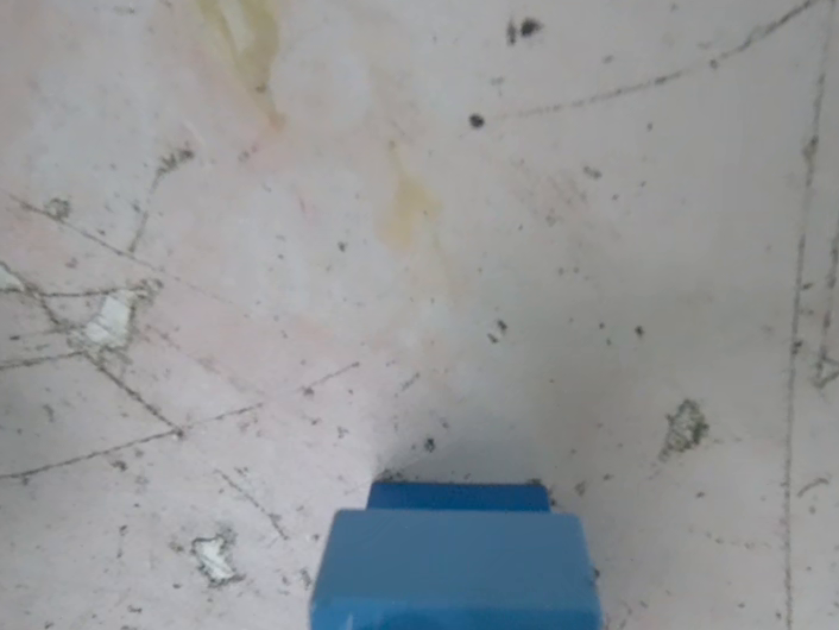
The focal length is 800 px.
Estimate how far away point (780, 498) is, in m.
0.14
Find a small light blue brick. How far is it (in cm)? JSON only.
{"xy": [452, 596], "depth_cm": 8.5}
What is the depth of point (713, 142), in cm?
12.2
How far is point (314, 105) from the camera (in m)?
0.12
